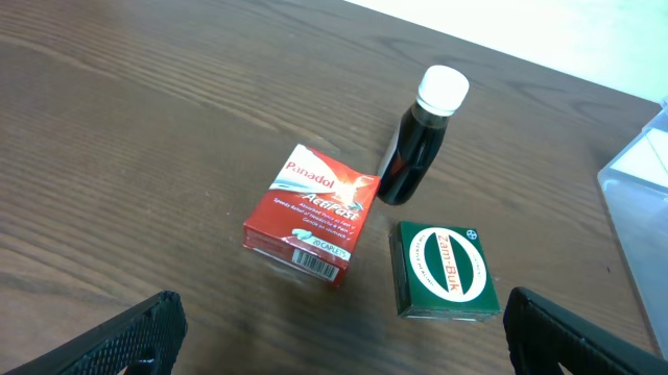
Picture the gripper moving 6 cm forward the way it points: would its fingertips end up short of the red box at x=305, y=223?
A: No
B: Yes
B
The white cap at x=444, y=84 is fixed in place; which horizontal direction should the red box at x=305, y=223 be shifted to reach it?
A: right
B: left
A
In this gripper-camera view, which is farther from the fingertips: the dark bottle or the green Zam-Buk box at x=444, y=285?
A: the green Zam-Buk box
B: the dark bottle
B
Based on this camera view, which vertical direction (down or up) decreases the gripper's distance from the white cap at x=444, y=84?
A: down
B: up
B
